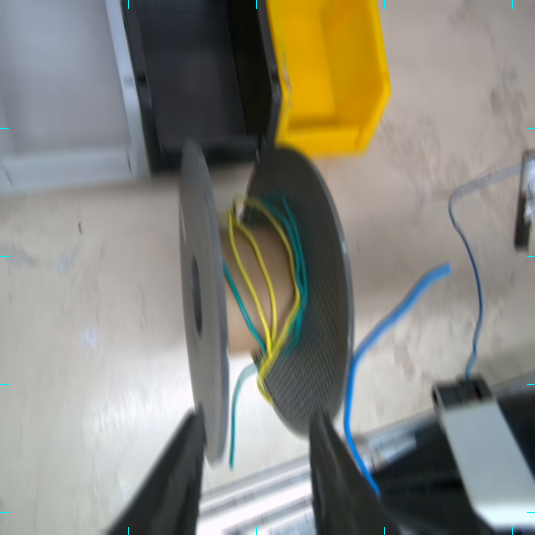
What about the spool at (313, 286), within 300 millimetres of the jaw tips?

yes

